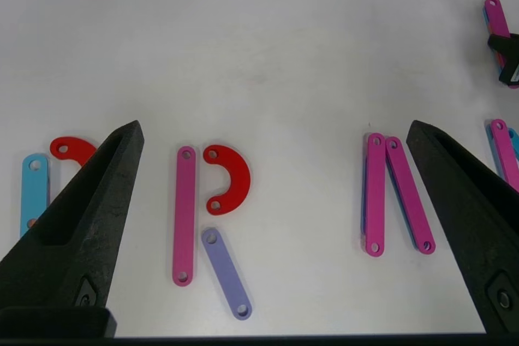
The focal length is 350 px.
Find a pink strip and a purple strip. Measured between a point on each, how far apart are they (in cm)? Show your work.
Pink strip: pixel (185, 202), depth ~ 33.2 cm
Purple strip: pixel (221, 262), depth ~ 32.7 cm
Gap across the image ~ 6.5 cm
Depth gap = 33.2 - 32.7 = 0.5 cm
Distance = sqrt(gap across the image**2 + depth gap**2) = sqrt(6.5**2 + 0.5**2) = 6.5 cm
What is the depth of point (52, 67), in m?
0.343
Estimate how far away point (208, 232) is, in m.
0.332
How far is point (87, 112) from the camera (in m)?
0.339
